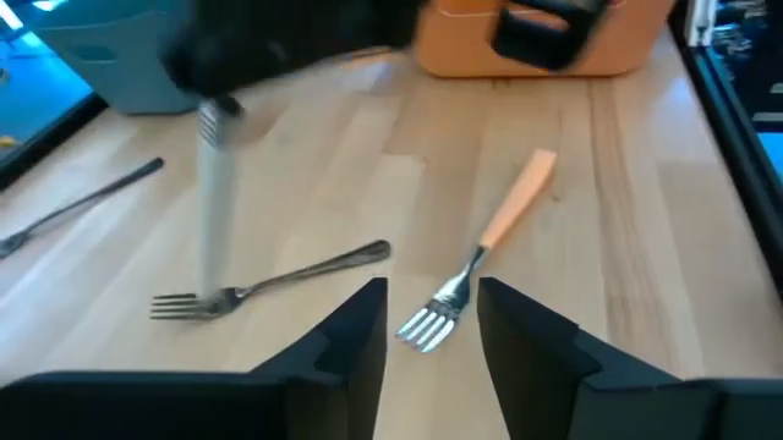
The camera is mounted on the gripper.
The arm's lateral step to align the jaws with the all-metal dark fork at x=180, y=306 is 17.2 centimeters left.
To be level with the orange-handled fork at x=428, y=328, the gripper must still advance 11.9 centimeters.
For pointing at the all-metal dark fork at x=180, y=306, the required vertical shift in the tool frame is down.
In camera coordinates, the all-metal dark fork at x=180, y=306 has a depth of 29.7 centimeters.
